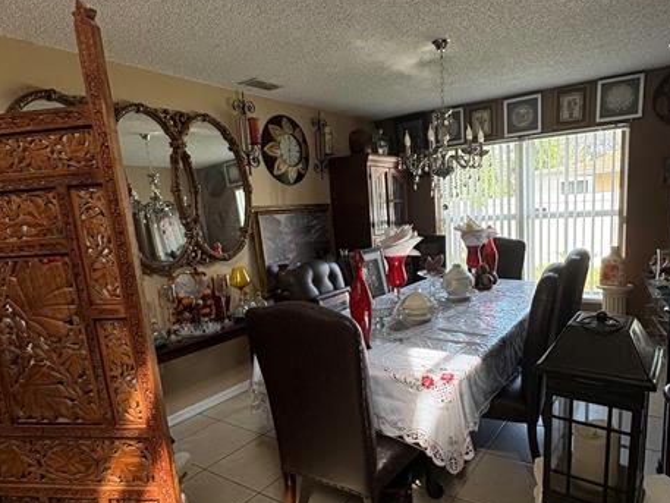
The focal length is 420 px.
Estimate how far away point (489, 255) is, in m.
3.070
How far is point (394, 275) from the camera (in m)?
2.875
